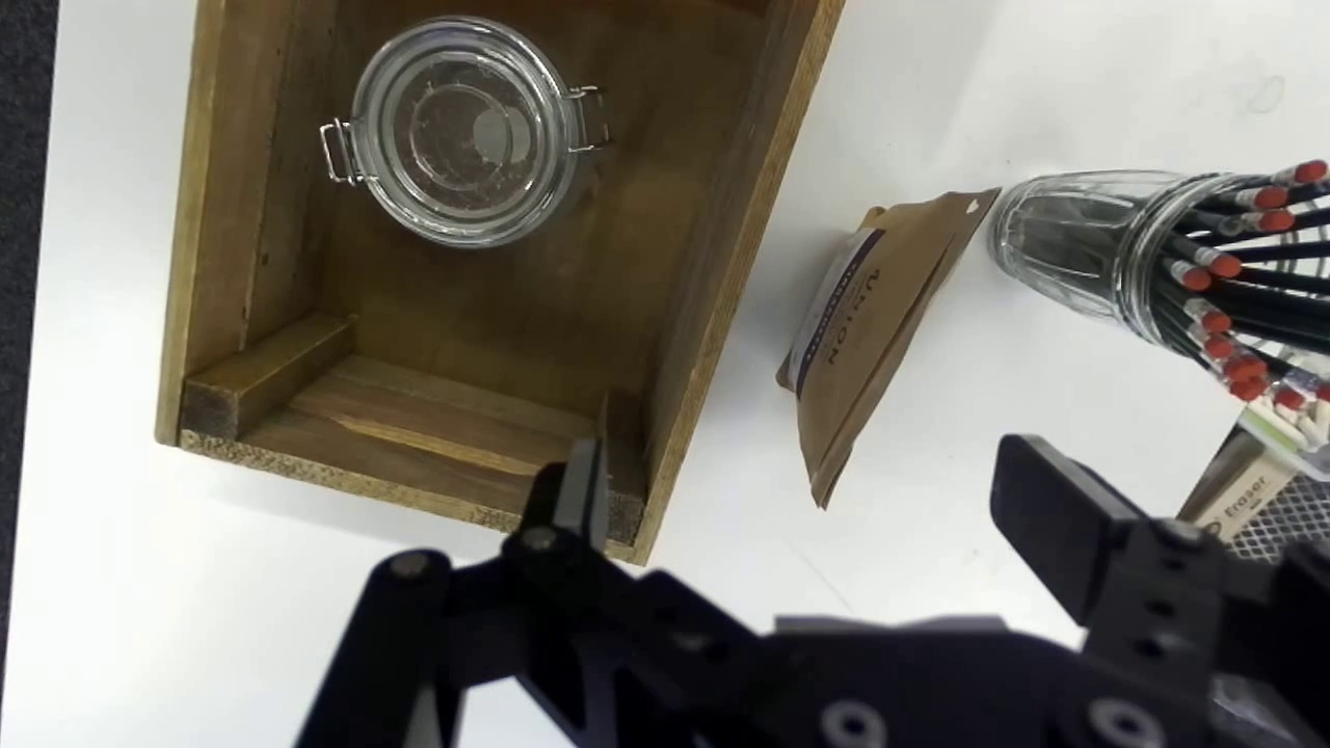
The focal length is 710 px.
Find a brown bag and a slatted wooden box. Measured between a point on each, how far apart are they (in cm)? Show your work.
Brown bag: at (894, 266), depth ≈ 30.0 cm
Slatted wooden box: at (395, 367), depth ≈ 43.2 cm
Offset across the image ≈ 26.2 cm
Depth offset = 43.2 - 30.0 = 13.2 cm
Distance = sqrt(offset across the image^2 + depth offset^2) = sqrt(26.2^2 + 13.2^2) = 29.3 cm
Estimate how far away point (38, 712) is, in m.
0.505
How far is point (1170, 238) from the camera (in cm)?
28.7
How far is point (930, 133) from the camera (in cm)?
41.0
